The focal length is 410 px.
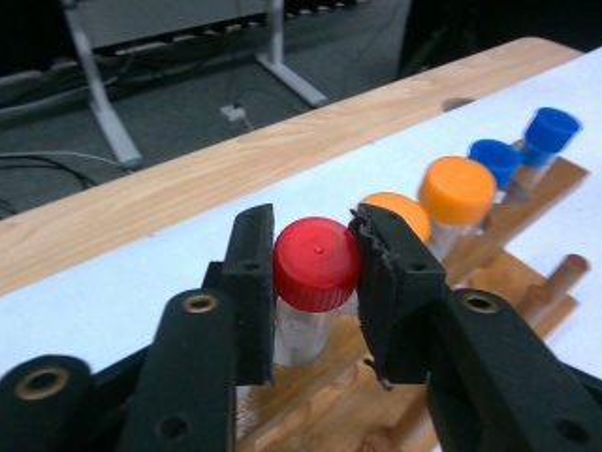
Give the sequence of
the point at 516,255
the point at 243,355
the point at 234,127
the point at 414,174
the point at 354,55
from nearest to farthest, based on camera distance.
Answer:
1. the point at 243,355
2. the point at 516,255
3. the point at 414,174
4. the point at 234,127
5. the point at 354,55

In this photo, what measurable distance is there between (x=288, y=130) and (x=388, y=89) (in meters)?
0.14

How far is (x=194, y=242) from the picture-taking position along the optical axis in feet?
0.90

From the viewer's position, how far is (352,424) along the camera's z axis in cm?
17.8

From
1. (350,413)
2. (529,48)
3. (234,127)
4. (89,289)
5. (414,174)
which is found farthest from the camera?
(234,127)

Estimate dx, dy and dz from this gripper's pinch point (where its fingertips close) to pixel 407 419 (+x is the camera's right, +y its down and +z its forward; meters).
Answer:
(0.038, 0.066, 0.045)

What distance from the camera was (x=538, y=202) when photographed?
18.6 cm

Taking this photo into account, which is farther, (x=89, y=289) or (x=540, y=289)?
(x=89, y=289)

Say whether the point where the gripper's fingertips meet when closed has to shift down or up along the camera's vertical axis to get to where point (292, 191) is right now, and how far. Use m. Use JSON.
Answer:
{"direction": "up", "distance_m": 0.034}

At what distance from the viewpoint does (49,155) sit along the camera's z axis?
53.09 inches

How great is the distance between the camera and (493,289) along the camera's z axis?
0.24 m

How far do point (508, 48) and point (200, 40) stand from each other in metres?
1.78

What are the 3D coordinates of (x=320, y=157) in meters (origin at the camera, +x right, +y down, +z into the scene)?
(0.017, -0.063, 0.375)

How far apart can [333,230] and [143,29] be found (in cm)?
162.0

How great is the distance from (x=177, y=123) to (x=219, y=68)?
0.46 m

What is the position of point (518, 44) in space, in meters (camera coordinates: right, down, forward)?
(0.294, -0.247, 0.571)

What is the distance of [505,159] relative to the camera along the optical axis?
14.3 centimetres

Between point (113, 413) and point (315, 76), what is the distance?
1.85 meters

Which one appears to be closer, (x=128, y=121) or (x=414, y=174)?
(x=414, y=174)

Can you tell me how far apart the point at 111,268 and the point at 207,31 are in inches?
78.63

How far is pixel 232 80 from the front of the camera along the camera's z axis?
1.73 m

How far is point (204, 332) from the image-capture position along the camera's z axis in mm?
62

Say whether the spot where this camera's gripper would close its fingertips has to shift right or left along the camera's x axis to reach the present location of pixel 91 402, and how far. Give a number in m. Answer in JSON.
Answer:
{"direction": "left", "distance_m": 0.033}

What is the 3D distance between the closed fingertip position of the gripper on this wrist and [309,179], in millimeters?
211

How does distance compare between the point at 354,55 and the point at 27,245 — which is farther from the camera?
the point at 354,55

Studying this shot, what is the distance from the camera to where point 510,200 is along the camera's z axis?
18.3 centimetres

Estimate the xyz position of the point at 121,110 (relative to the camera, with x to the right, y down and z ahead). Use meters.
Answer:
(-0.700, -0.450, 1.546)
